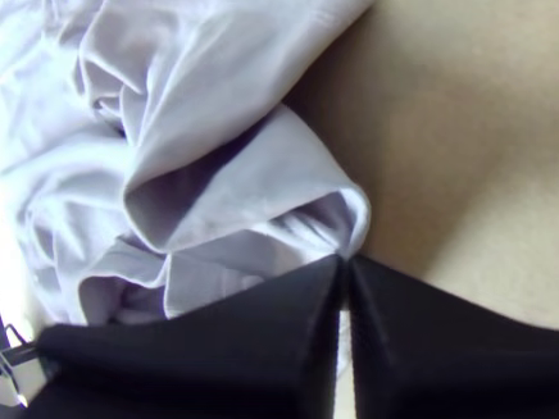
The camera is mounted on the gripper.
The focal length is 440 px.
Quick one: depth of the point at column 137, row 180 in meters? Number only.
0.139

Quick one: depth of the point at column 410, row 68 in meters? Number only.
0.125

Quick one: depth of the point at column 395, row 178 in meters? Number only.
0.136

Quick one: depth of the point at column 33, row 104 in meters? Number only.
0.297

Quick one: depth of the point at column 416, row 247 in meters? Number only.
0.137

